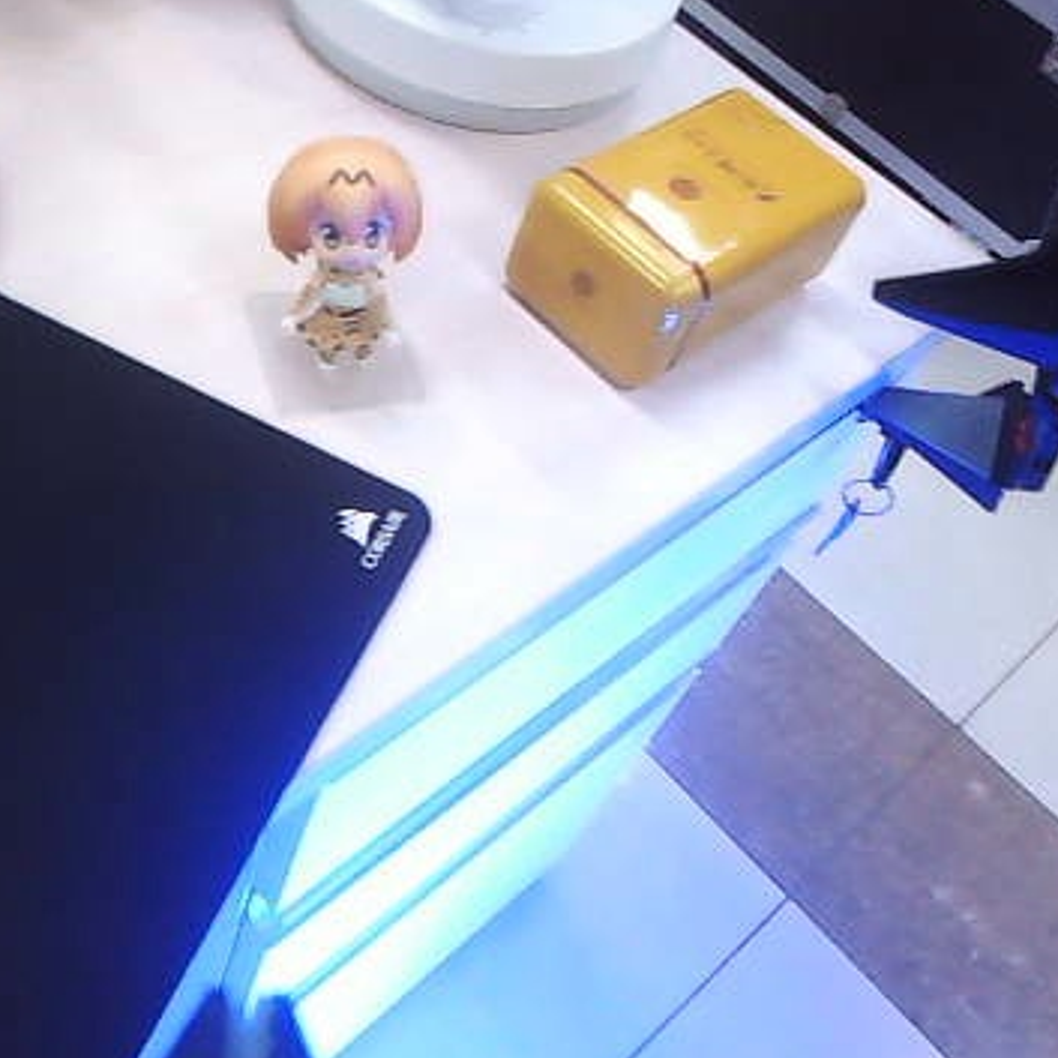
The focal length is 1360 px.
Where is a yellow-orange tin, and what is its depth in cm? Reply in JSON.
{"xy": [669, 235], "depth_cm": 54.1}
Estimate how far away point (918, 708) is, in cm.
141.8
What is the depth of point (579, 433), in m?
0.548
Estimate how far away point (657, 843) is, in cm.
126.6
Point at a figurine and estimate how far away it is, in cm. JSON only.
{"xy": [343, 205], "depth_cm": 47.3}
